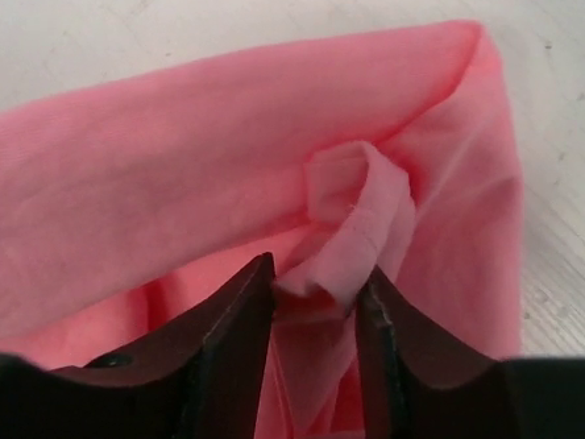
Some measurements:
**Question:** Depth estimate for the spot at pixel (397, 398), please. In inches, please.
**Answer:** 2.7 in.

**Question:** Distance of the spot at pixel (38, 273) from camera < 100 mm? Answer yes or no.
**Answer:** No.

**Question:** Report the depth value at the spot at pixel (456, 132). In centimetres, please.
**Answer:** 14.1 cm.

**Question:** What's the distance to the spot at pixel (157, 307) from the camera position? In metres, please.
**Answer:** 0.189 m.

